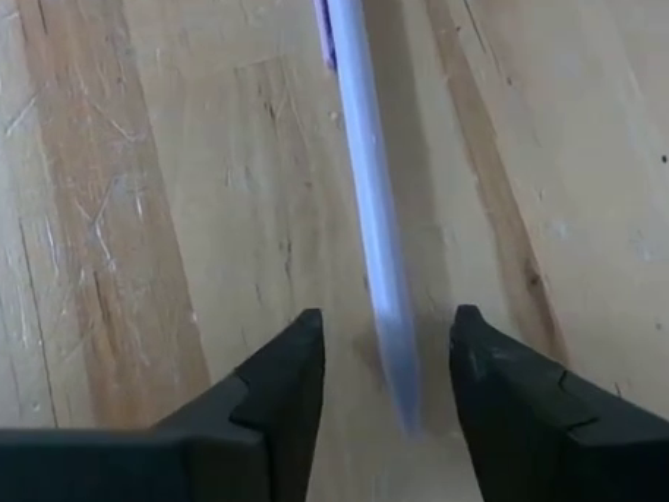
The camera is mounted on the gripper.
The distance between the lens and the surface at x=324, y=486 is 11.2 cm.
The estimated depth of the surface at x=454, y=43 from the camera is 12.8 cm.
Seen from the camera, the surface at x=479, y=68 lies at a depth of 12.7 cm.
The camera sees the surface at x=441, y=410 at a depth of 11.4 cm.
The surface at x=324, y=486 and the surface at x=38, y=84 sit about 12.8 cm from each other.
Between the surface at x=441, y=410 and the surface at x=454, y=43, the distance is 9.7 cm.
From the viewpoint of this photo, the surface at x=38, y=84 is 12.9 cm away.
